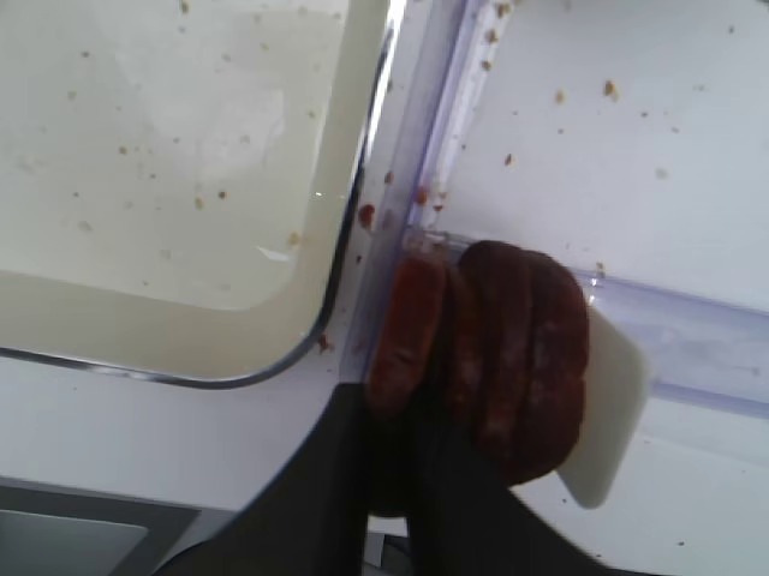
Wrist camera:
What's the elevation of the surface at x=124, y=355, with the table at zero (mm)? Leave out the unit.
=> 21
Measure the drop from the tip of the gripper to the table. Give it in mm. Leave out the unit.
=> 55
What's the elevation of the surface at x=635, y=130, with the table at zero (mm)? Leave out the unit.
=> 0
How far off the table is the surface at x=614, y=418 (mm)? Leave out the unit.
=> 61
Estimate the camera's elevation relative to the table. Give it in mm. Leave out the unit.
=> 155
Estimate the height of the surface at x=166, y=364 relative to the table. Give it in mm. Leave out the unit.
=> 21
